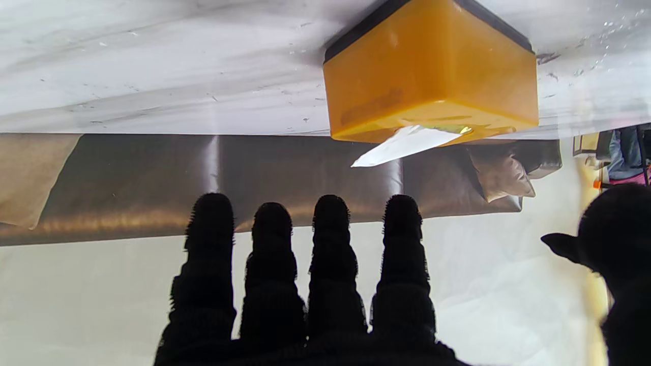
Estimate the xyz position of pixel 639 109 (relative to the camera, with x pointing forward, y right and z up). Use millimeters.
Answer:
(493, 575, 136)

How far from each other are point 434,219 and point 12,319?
760mm

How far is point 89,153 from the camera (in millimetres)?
443

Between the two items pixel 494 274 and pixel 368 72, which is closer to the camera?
pixel 368 72

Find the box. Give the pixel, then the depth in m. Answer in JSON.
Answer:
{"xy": [429, 82], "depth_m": 0.154}

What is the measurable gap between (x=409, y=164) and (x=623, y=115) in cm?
41.5

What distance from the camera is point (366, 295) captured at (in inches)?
22.89

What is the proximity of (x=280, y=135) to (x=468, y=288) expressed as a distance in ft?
1.874

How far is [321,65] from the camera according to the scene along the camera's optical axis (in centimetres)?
26.1

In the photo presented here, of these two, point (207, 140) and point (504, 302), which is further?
point (504, 302)

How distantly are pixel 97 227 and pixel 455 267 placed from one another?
72.2 centimetres

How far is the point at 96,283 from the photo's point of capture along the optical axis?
0.422 meters

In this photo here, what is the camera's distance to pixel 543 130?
2.190ft

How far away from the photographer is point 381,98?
18.2 cm

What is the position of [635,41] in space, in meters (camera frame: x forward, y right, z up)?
(0.242, 0.280, 0.128)

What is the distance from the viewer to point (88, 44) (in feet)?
0.670

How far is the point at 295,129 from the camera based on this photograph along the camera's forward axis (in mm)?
497

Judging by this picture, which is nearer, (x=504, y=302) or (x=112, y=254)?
(x=112, y=254)
